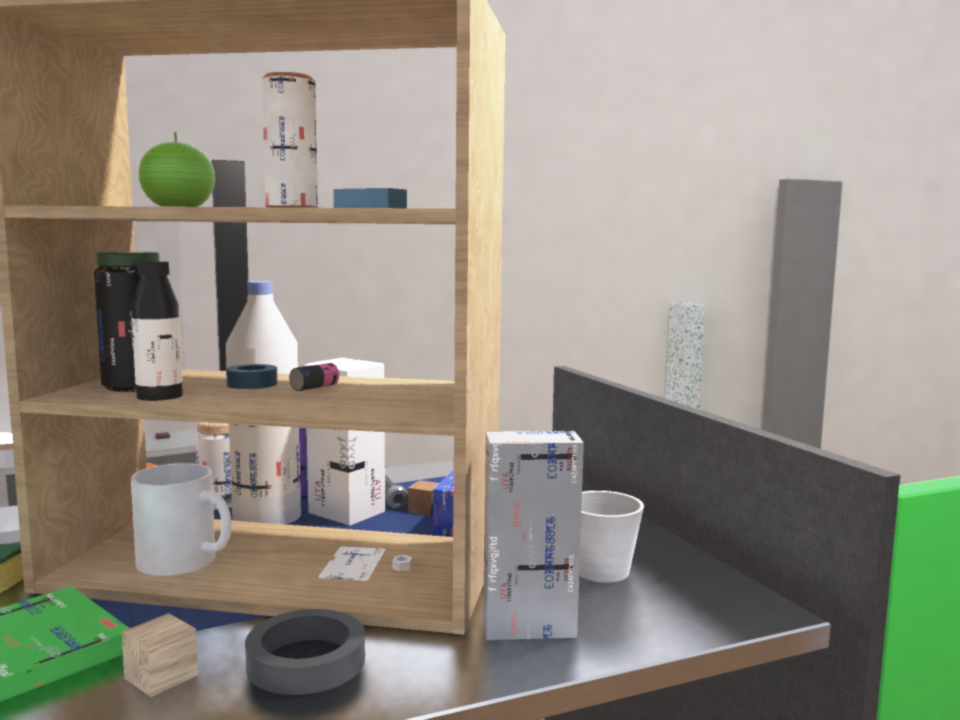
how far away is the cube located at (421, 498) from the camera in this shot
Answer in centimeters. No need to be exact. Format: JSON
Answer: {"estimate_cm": 107}
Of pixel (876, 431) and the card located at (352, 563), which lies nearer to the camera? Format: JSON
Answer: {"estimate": "card located at (352, 563)"}
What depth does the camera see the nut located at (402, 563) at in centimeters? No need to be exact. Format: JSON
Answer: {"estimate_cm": 86}
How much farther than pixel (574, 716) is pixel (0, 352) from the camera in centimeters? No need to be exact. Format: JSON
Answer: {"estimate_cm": 353}
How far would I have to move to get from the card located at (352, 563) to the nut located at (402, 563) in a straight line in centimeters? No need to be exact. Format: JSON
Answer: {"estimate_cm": 6}
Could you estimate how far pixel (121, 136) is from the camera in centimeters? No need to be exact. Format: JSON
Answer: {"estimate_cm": 94}
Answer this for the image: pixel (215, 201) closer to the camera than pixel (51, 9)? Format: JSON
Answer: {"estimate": false}
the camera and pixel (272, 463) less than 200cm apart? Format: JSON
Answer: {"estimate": true}
